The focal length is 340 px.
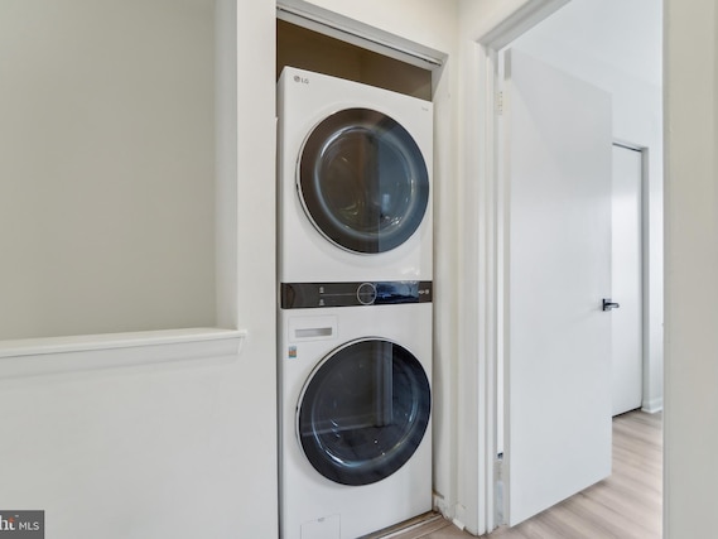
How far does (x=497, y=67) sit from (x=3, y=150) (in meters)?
1.98

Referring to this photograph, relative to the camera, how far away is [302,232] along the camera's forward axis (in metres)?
1.26

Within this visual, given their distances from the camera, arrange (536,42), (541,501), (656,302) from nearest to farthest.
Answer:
(541,501), (536,42), (656,302)

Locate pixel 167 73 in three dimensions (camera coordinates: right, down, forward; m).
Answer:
(-0.86, -0.87, 1.53)

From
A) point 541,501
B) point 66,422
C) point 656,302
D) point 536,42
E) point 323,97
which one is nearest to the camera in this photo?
point 66,422

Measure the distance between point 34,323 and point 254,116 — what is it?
3.82ft

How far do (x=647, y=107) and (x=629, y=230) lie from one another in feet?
3.20

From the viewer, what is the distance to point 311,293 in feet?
4.20

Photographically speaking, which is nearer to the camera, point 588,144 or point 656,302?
point 588,144

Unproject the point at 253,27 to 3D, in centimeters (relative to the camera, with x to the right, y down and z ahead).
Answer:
(-36, -82, 116)

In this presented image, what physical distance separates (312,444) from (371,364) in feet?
1.22

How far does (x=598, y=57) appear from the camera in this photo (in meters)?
2.29

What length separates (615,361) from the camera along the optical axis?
8.27 ft

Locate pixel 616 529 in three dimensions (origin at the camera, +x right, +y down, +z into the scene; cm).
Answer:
(110, 111, 145)

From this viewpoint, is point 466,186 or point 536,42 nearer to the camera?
point 466,186

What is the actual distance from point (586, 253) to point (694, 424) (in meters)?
1.07

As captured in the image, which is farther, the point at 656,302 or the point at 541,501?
the point at 656,302

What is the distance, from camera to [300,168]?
124 centimetres

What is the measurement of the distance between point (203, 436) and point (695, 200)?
1.48 meters

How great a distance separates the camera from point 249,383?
3.77 feet

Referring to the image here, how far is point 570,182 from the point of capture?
5.39ft

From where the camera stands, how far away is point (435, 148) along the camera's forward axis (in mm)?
1596

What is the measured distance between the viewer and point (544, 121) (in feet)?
5.12
